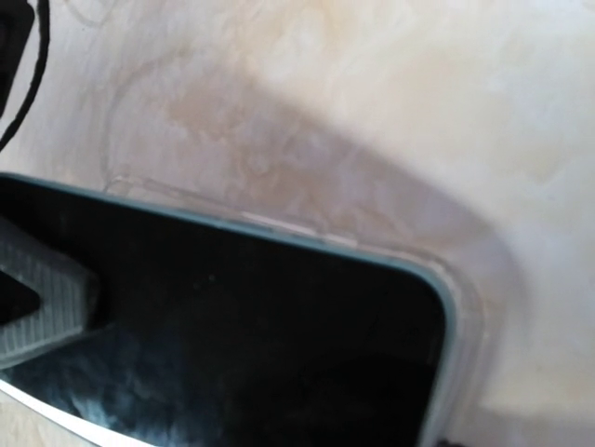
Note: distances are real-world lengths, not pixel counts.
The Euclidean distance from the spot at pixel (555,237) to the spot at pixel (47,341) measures 12.4 cm.
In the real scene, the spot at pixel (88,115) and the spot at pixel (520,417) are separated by 28.1 cm, point to point.
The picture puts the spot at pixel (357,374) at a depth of 9.3 cm.
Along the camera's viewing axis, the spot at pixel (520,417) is 8.6 cm out.
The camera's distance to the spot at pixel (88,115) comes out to 28.0 cm.
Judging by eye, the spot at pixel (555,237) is 8.6 cm from the camera.
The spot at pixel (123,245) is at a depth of 11.6 cm.
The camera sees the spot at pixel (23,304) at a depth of 12.3 cm.
